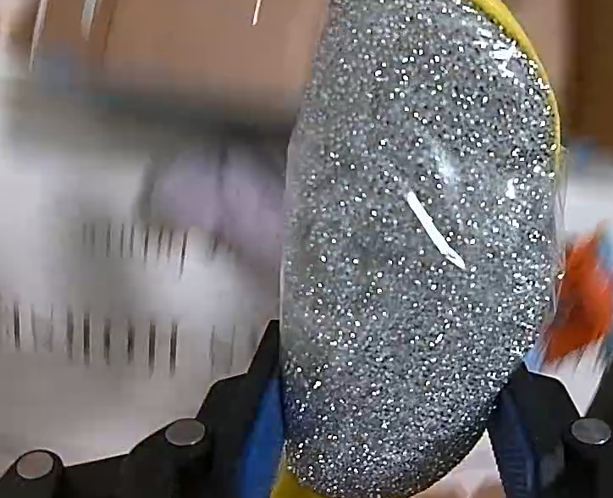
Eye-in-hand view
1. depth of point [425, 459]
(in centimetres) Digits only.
10.0
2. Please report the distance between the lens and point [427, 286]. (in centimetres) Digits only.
8.8
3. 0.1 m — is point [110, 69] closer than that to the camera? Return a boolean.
False
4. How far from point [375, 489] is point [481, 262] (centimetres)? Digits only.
5.5
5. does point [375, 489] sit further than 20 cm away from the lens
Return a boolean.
False
